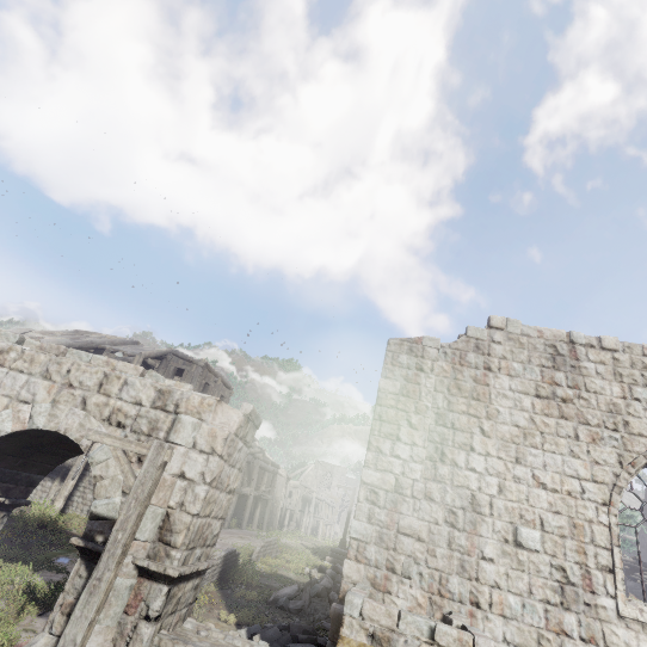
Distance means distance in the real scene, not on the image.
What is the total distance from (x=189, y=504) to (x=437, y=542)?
5300 millimetres

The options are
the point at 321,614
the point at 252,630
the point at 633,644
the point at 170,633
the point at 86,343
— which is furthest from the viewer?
the point at 86,343

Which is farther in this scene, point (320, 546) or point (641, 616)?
point (320, 546)

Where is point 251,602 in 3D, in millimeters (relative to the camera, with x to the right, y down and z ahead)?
(-2358, 9310, 12759)

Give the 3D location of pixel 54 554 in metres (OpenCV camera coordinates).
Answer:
(-8.66, 7.52, 12.67)

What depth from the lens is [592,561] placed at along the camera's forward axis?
7437mm

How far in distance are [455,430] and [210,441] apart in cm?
571

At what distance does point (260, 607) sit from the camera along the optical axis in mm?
12605

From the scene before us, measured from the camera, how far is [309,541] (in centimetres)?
3381

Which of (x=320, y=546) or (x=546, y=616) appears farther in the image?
(x=320, y=546)

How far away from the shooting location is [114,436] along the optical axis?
694 centimetres

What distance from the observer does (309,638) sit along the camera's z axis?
959 centimetres

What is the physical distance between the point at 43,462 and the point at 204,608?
21.0 feet

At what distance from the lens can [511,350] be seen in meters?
9.76

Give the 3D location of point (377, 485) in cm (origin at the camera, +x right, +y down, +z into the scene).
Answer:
(120, 354, 823)

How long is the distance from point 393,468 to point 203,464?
166 inches

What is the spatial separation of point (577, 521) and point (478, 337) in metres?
4.53

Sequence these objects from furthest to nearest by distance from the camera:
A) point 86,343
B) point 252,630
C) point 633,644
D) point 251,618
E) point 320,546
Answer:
point 320,546 > point 86,343 > point 251,618 > point 252,630 > point 633,644

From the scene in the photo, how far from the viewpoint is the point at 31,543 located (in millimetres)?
14108

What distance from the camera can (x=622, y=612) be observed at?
6.99 meters

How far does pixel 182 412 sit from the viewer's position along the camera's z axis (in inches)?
362

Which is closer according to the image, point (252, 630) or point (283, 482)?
point (252, 630)

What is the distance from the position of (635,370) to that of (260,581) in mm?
14849
